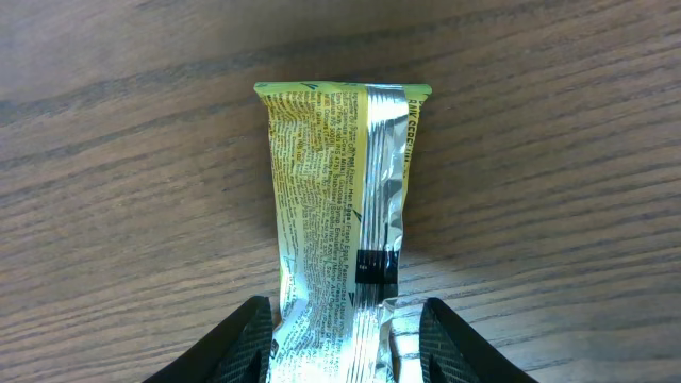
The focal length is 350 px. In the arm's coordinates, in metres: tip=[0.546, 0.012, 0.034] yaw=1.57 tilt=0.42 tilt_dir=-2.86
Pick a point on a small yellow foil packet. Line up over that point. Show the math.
Small yellow foil packet: pixel (344, 123)
Spot straight below the gripper: (345, 296)
Error right in the image ~ 0.000 m
Error up in the image ~ 0.053 m
Image right, in the arm's axes = (cos(yaw), sin(yaw)) = (cos(1.57), sin(1.57)) = (0.001, 1.000)
Image up, in the arm's axes = (-sin(yaw), cos(yaw)) = (-1.000, 0.001)
Move = error right * image right + error up * image up = 0.000 * (0.001, 1.000) + 0.053 * (-1.000, 0.001) = (-0.053, 0.000) m
Target = tip + move = (0.546, 0.012) + (-0.053, 0.000) = (0.493, 0.012) m
Distance to move = sqrt((-0.053)**2 + 0.000**2) = 0.053 m
Lined up to begin with (within 0.02 m)? 0.053 >= 0.02, so no
